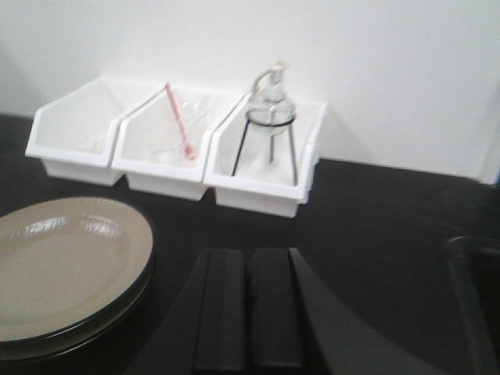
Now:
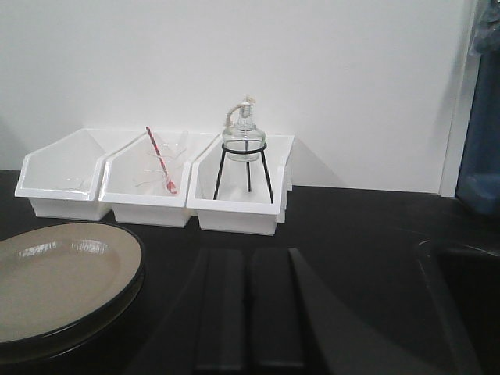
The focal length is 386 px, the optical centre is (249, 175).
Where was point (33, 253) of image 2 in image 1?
[41, 229]
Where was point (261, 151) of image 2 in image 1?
[288, 124]
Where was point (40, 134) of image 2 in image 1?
[54, 81]
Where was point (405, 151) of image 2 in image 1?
[448, 130]
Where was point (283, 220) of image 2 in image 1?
[305, 201]
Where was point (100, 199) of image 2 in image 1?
[114, 165]
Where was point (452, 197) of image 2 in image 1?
[493, 184]
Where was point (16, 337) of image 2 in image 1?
[18, 335]
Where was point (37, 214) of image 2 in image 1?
[48, 173]
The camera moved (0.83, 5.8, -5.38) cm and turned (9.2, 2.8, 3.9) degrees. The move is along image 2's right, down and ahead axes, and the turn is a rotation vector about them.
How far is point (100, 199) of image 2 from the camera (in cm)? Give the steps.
Match in image 1: (114, 165)
Lens distortion: small
Corrected for the turn = (114, 165) rotated by (-9.2, -2.8, -3.9) degrees = (93, 238)
Parallax in y = 238 - 199 = 39 px
Pixels from centre = 238 - 175 = 63 px
Depth = (focal length × move down - pixels from centre × move ahead) / parallax = (386 × 5.8 - 63 × (-5.38)) / 39 = (2238.8 - (-338.94)) / 39 = 2577.74 / 39 = 66.1 cm
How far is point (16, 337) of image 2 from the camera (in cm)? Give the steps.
Match in image 1: (18, 335)
Lens distortion: small
Corrected for the turn = (18, 335) rotated by (-9.2, -2.8, -3.9) degrees = (-16, 439)
Parallax in y = 439 - 337 = 102 px
Pixels from centre = 439 - 175 = 264 px
Depth = (focal length × move down - pixels from centre × move ahead) / parallax = (386 × 5.8 - 264 × (-5.38)) / 102 = (2238.8 - (-1420.32)) / 102 = 3659.12 / 102 = 35.9 cm
